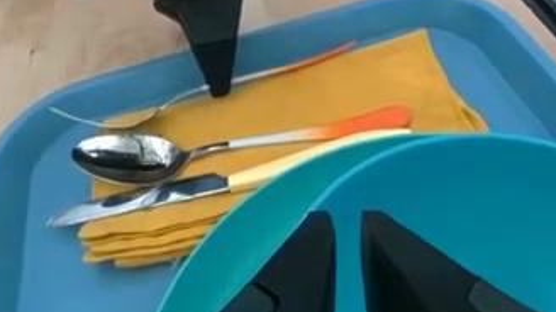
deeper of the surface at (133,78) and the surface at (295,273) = The surface at (133,78)
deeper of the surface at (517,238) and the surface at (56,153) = The surface at (56,153)
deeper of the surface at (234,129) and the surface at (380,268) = The surface at (234,129)
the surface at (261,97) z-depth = 14.3 in
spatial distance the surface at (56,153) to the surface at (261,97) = 5.6 in
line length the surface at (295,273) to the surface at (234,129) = 10.7 in
